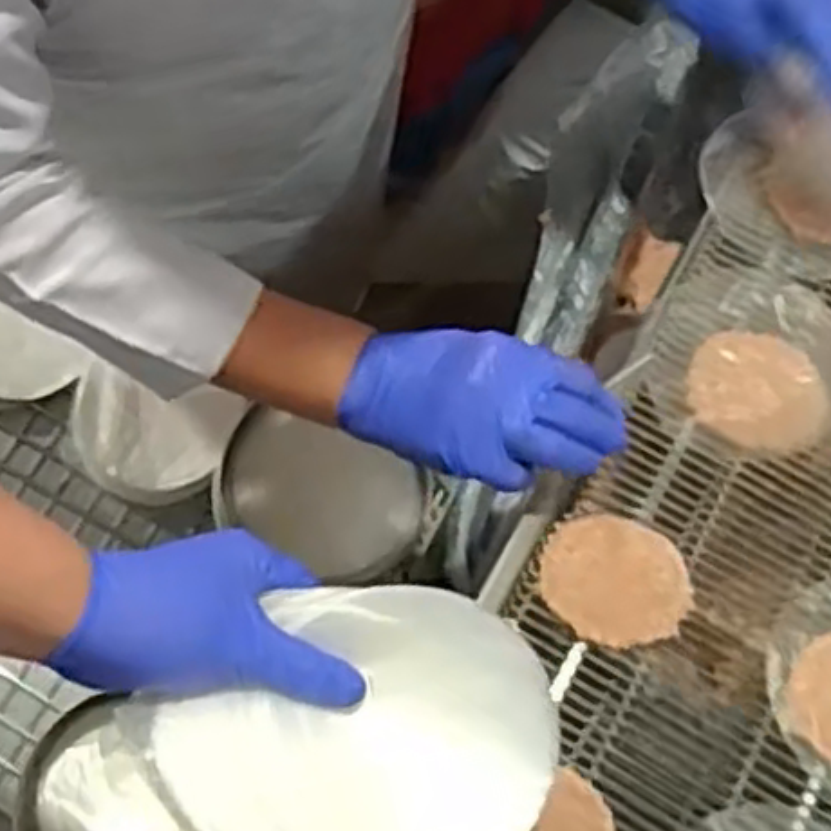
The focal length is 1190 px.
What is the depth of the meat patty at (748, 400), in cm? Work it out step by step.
Edges: (684, 394), (829, 394)
Actual size: about 8.0 cm
Size in the image = 829 - 684 = 145 px
Distance from the camera = focal length * actual size / size in the image = 1190 * 8.0 / 145 = 65.7 cm
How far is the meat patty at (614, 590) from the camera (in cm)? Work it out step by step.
Edges: (535, 585), (692, 585)
Actual size: about 8.1 cm
Size in the image = 692 - 535 = 157 px
Distance from the camera = focal length * actual size / size in the image = 1190 * 8.1 / 157 = 61.4 cm
